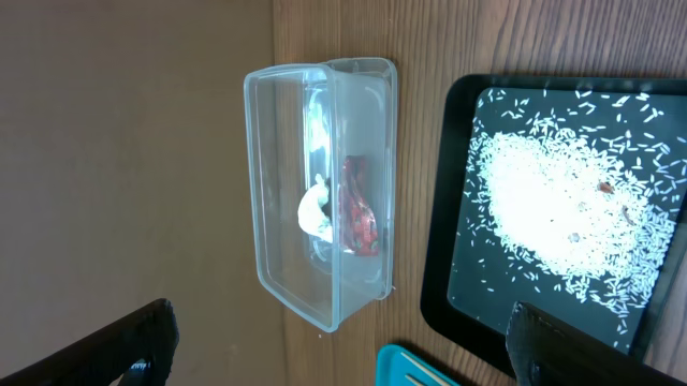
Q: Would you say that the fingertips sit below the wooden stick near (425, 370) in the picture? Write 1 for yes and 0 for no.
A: 0
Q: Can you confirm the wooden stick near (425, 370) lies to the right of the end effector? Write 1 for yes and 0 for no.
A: 1
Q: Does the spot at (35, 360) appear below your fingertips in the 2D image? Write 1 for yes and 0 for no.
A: 1
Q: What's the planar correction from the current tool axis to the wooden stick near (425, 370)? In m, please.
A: right: 0.109 meters, down: 0.329 meters
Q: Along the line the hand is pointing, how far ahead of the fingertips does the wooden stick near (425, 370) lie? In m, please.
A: ~0.243 meters
